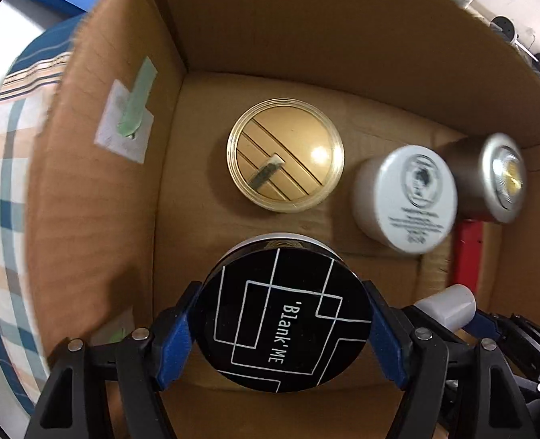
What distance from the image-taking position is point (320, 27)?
0.313 ft

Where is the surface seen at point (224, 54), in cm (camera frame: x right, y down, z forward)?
(-2.9, -10.1, 12.5)

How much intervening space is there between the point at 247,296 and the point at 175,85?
0.440ft

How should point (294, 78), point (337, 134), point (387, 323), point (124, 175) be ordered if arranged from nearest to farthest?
point (387, 323) < point (124, 175) < point (337, 134) < point (294, 78)

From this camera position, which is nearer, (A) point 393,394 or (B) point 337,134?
(B) point 337,134

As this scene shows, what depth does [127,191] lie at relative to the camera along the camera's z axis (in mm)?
109

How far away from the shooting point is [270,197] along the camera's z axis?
0.413ft

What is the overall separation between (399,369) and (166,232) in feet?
0.482

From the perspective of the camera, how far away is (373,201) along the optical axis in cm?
12.6

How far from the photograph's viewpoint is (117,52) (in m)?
0.069

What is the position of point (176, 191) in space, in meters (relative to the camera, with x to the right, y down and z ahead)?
(-0.060, -0.018, 0.150)

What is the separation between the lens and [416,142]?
0.513 feet

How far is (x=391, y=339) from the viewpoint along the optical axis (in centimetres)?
7.0

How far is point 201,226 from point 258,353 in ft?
0.291

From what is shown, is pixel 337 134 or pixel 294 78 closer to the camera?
pixel 337 134

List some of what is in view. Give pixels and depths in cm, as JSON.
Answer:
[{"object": "round black-lidded jar", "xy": [285, 316], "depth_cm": 8.9}, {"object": "white cylinder", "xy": [448, 305], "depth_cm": 11.2}, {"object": "gold-lidded jar", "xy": [285, 166], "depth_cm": 12.4}, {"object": "cardboard box", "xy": [110, 170], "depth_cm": 9.1}]

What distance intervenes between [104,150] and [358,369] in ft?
0.730

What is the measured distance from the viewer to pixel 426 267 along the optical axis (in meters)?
0.163
